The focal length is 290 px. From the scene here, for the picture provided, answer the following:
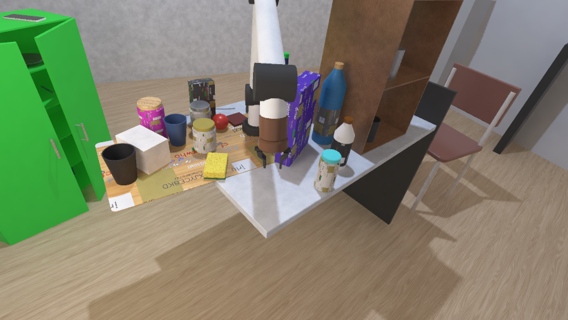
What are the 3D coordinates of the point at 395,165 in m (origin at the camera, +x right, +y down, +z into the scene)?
(0.638, 0.031, 1.626)

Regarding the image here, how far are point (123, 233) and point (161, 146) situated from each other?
3.061 ft

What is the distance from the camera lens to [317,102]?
1.197m

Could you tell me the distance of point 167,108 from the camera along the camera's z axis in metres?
2.648

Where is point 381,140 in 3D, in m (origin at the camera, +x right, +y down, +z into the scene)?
(0.411, -0.084, 1.204)

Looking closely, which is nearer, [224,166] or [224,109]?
[224,166]

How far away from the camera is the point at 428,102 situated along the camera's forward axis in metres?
1.375

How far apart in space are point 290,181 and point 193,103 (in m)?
0.452

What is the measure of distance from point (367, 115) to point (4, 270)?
68.91 inches

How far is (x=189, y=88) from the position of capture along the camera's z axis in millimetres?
1066

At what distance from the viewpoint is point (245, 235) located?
1625 millimetres

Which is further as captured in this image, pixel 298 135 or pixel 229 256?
pixel 229 256

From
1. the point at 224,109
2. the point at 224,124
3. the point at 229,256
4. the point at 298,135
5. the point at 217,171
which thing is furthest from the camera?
the point at 229,256

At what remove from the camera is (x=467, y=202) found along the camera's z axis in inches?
81.50

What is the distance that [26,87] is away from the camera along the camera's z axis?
1.165 meters

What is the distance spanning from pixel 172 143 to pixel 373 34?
2.515 feet

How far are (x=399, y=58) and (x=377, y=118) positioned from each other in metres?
0.257

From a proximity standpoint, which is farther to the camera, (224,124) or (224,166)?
(224,124)

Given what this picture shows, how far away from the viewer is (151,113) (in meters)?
0.929

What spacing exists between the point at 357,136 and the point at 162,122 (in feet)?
2.315

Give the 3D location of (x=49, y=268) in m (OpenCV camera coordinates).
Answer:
(-1.111, 0.511, 1.349)

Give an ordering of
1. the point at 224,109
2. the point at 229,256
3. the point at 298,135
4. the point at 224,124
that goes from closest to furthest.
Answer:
the point at 298,135 → the point at 224,124 → the point at 224,109 → the point at 229,256

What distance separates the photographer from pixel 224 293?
1347mm
